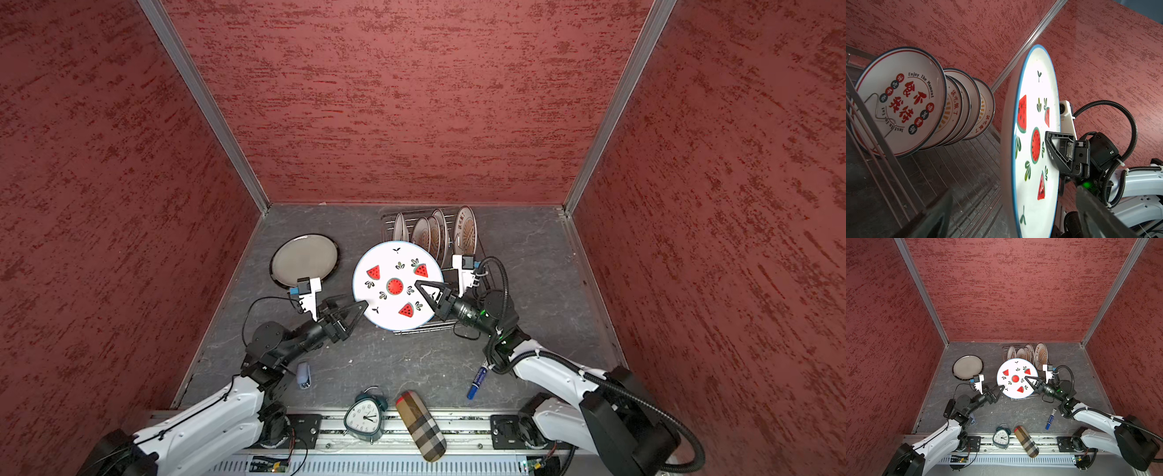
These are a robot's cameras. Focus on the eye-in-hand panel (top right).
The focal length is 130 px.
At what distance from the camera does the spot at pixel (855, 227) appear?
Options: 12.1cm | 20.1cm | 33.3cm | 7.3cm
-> 20.1cm
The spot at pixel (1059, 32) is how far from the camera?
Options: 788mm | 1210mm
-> 788mm
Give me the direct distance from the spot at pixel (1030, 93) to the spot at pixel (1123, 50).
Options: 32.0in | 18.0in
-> 32.0in
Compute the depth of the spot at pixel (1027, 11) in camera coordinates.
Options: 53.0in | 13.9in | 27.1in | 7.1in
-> 27.1in
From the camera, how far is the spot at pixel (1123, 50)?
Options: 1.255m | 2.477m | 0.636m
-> 0.636m
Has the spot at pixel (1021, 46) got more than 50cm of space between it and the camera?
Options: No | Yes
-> Yes
